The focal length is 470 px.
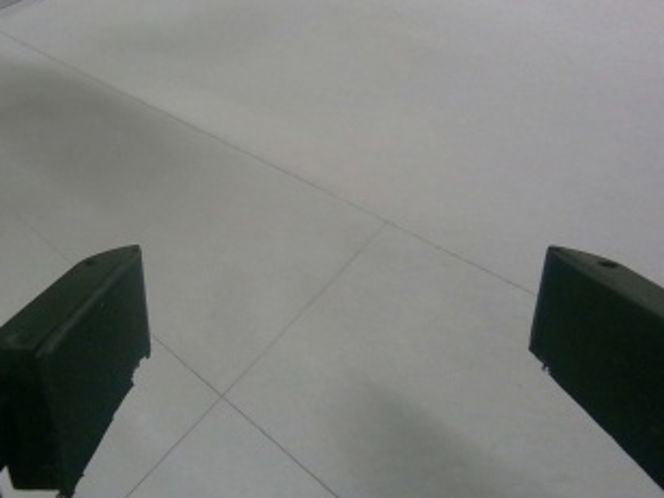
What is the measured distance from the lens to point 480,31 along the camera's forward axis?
29.0 cm

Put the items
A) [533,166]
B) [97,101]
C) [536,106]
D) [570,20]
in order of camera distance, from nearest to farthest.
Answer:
[533,166]
[536,106]
[97,101]
[570,20]

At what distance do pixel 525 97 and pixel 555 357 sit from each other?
195 millimetres

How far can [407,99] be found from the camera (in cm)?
24.7

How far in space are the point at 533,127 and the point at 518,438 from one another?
150mm

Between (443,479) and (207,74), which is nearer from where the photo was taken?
(443,479)

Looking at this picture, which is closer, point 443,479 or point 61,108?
point 443,479

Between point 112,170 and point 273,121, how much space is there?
8.4 centimetres

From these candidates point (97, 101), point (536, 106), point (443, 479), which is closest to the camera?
point (443, 479)

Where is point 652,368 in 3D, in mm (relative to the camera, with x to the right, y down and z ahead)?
(43, 16, 66)

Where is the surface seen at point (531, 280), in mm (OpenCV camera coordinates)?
(71, 11, 172)

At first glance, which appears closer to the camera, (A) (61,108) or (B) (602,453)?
(B) (602,453)

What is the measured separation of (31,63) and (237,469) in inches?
11.94

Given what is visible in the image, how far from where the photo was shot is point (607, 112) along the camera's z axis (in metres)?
0.233

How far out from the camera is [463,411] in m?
0.142

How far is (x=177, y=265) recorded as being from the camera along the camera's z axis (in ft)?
0.596

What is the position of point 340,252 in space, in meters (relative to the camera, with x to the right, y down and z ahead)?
(0.003, 0.001, 0.183)

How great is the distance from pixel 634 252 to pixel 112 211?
0.211 m

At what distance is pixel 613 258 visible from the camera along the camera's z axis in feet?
0.582

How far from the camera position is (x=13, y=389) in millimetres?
60

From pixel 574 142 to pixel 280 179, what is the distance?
13.5 cm

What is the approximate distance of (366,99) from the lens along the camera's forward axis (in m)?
0.249

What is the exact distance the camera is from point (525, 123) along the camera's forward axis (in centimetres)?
23.0
